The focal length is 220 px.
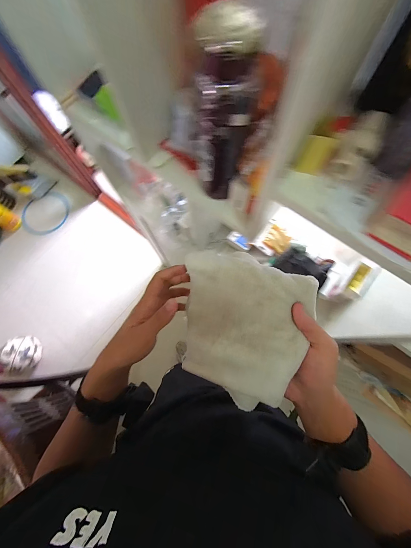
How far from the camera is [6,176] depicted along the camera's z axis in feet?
5.322

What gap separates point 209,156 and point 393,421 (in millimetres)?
741

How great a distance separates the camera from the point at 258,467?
327mm

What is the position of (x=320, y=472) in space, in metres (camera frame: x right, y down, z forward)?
(0.151, 0.261, 0.296)

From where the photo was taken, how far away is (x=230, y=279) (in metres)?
0.280

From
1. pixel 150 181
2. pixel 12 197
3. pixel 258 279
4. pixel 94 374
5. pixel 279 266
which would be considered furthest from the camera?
pixel 12 197

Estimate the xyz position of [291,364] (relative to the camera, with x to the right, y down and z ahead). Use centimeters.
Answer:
(10.2, 10.7, 26.5)

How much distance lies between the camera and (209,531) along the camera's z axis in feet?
0.978

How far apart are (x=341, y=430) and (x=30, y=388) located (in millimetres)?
1241

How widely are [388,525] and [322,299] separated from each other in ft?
1.450

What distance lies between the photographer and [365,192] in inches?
10.08

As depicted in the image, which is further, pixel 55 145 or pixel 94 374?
pixel 55 145

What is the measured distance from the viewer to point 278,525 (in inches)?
11.44

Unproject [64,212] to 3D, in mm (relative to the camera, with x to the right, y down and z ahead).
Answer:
(-1167, -506, 1867)

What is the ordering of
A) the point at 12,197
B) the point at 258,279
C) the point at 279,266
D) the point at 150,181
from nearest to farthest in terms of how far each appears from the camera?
the point at 258,279
the point at 279,266
the point at 150,181
the point at 12,197

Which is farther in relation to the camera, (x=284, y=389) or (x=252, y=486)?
(x=252, y=486)

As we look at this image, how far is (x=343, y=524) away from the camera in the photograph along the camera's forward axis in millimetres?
266

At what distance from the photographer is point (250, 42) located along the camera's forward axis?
0.213m

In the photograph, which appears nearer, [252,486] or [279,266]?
[252,486]

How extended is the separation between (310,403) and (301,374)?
42 millimetres

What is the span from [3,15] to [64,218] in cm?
171.9

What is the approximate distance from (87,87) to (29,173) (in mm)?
1728

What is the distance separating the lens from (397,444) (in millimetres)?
543
